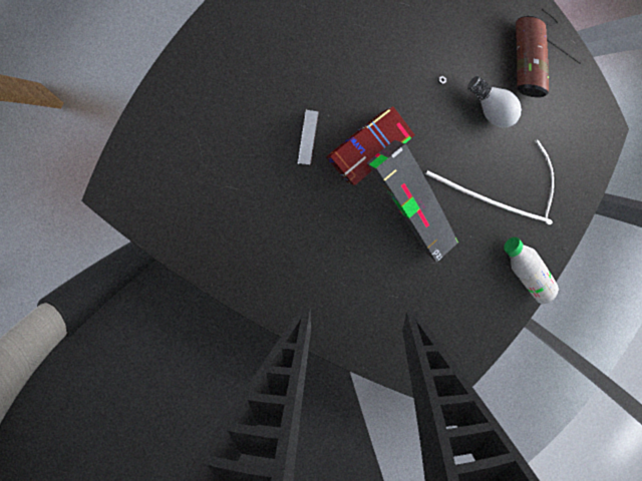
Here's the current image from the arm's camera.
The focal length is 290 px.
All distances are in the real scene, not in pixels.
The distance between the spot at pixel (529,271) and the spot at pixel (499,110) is 25 centimeters.
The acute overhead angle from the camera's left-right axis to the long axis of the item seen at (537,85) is 85 degrees.
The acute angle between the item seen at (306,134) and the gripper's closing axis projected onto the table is 83 degrees.
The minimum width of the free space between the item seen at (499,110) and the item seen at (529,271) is 17 centimeters.
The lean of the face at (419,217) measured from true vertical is 73 degrees.
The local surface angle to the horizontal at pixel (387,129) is 0 degrees.
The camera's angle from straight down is 16 degrees.
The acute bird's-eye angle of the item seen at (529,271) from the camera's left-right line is 39 degrees.
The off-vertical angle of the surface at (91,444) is 0 degrees.
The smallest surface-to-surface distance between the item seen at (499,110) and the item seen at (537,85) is 4 centimeters.
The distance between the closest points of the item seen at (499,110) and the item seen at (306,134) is 21 centimeters.
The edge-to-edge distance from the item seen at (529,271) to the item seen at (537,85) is 23 centimeters.
